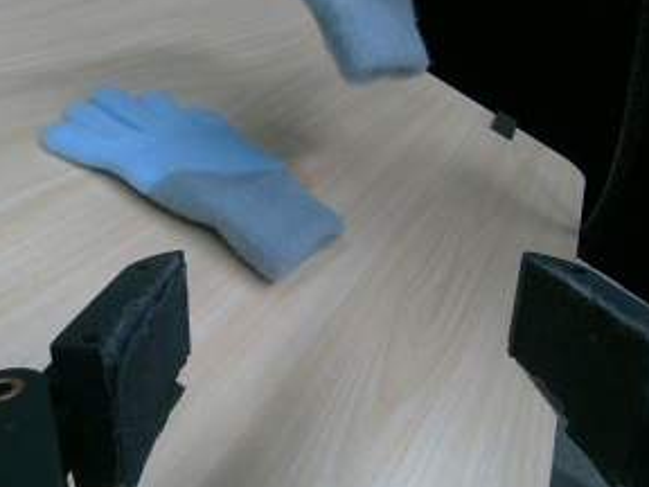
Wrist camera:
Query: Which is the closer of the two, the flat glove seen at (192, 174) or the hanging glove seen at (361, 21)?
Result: hanging glove
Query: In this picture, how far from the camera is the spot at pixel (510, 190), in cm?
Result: 35.6
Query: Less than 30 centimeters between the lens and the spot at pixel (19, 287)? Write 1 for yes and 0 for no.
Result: 1
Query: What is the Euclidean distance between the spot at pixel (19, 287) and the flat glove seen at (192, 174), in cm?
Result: 8.0
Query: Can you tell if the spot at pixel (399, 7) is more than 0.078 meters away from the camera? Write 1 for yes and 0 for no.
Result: 1
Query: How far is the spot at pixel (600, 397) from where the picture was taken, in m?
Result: 0.075
